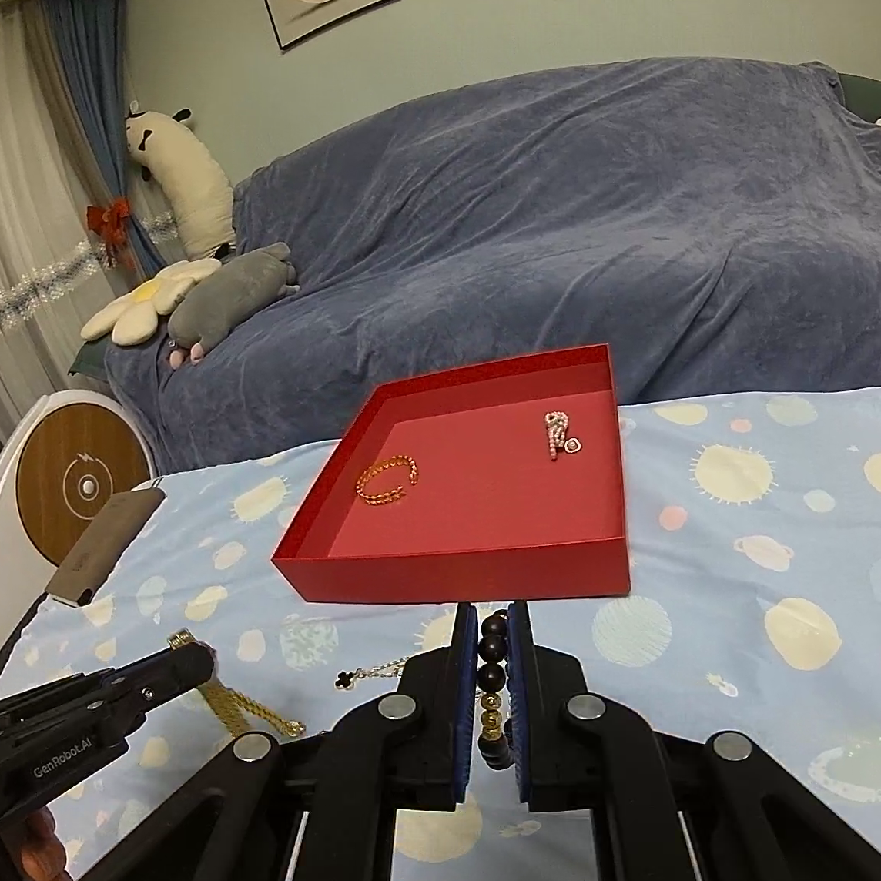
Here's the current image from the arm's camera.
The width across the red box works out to 9.8 inches.
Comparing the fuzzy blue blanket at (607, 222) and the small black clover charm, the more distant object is the fuzzy blue blanket.
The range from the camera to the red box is 11.0 inches.
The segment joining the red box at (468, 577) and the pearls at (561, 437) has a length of 6.4 inches.
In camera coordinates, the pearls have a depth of 15.3 inches.
